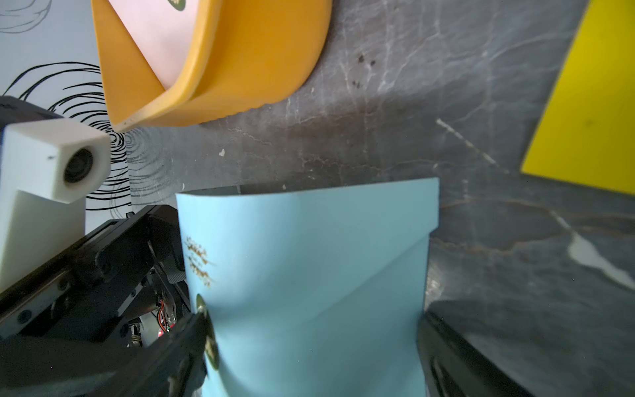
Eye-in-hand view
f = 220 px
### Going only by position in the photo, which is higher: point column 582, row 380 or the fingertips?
the fingertips

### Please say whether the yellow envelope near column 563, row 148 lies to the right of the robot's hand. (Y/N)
Y

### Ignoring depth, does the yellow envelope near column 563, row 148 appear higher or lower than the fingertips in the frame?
higher

